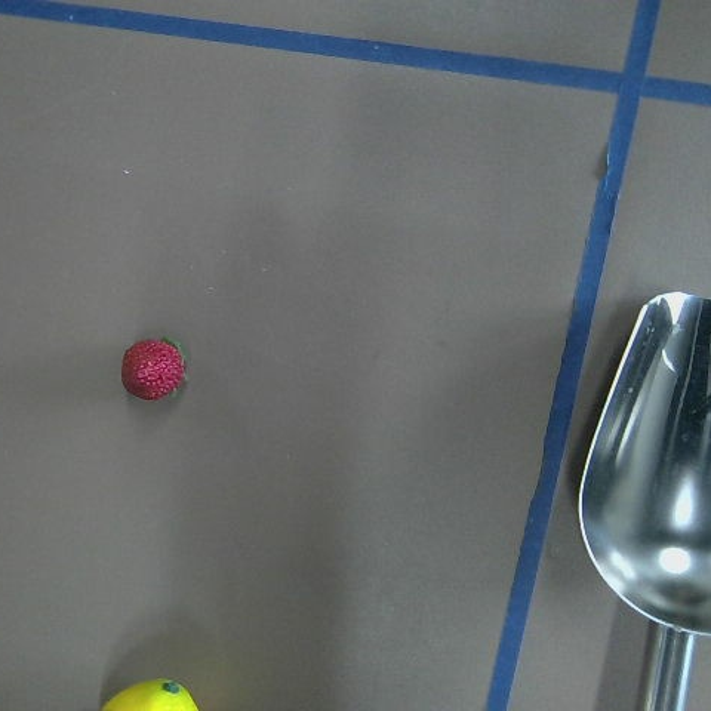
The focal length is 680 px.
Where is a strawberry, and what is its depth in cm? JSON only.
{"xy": [153, 363], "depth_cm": 33.7}
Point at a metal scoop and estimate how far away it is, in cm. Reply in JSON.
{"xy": [659, 477], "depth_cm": 30.9}
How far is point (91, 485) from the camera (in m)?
0.371
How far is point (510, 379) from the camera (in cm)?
33.6
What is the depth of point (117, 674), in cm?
37.1
